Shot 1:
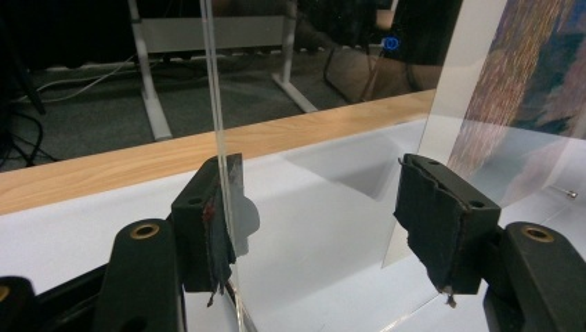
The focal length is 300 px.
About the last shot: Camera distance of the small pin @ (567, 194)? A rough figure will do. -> 30 cm
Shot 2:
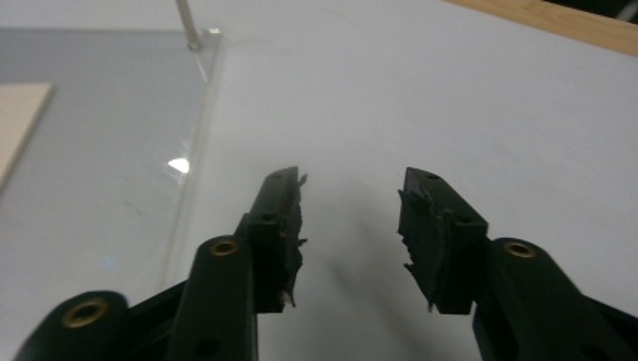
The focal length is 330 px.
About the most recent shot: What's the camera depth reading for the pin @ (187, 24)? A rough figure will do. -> 20 cm
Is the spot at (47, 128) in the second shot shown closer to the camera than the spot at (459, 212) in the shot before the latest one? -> no
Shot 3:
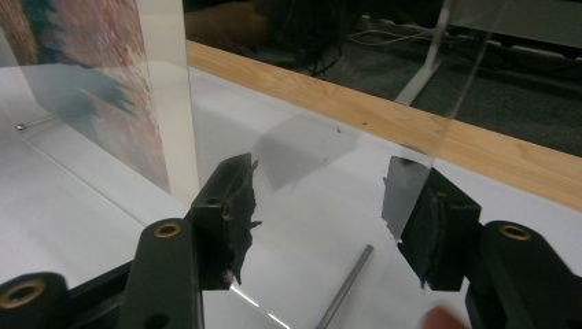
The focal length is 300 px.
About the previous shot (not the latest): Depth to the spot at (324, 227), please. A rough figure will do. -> 14 cm
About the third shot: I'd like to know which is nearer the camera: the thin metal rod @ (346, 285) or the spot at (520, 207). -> the thin metal rod @ (346, 285)
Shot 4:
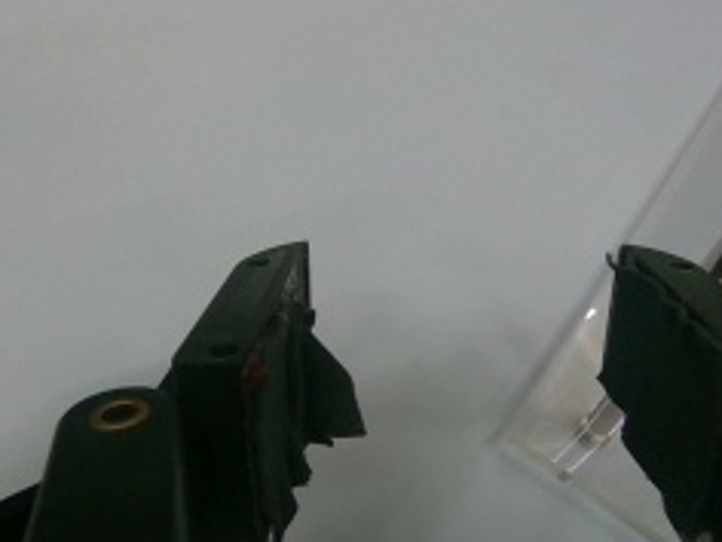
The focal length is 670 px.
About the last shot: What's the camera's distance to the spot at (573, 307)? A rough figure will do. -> 17 cm
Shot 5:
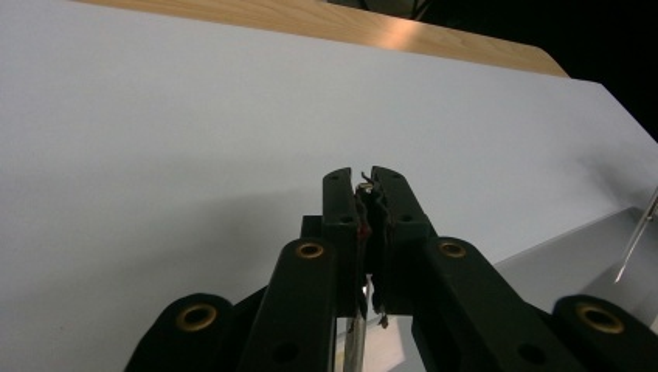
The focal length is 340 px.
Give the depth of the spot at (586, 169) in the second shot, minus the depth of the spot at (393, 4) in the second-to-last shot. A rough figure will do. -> -7 cm
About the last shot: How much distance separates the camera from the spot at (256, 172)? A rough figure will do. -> 15 cm
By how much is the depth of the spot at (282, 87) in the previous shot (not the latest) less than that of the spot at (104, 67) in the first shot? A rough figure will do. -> 148 cm
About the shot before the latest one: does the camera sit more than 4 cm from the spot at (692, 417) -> yes
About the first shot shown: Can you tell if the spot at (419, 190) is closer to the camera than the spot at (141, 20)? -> yes
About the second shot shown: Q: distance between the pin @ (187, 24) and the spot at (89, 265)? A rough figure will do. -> 15 cm
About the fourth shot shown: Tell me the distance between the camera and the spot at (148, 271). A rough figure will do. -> 17 cm
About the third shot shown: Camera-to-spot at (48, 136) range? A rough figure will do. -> 28 cm
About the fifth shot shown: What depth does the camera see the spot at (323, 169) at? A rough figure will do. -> 17 cm
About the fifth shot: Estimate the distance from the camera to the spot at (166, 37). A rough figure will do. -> 17 cm
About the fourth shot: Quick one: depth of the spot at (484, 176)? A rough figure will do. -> 19 cm
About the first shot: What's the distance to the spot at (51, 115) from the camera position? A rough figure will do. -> 133 cm
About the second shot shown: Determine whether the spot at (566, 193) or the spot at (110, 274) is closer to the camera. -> the spot at (110, 274)
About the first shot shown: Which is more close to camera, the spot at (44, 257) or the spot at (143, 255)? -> the spot at (143, 255)
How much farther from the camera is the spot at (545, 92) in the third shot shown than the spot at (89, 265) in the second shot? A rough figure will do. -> 125 cm
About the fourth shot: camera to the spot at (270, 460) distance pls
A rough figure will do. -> 8 cm
